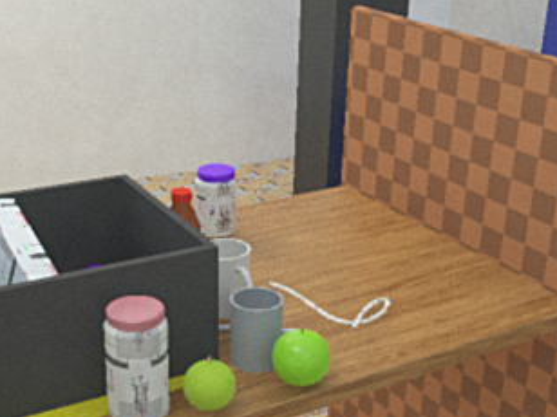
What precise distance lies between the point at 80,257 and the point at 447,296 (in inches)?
21.76

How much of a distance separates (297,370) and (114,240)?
1.327 ft

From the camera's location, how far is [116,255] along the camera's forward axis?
4.658 ft

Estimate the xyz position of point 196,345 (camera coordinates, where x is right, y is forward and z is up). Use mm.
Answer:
(-104, 1190, -174)

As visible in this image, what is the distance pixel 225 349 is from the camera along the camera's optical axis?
1261 millimetres

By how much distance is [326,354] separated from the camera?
1.162m

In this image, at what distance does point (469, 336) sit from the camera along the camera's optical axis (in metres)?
1.316

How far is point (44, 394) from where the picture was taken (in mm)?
1099

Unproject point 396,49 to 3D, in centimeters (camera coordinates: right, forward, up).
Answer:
(20.6, 167.6, 27.6)

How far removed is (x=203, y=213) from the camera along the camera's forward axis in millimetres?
1594

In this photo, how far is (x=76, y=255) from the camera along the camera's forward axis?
4.545 feet

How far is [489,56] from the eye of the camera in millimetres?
1490
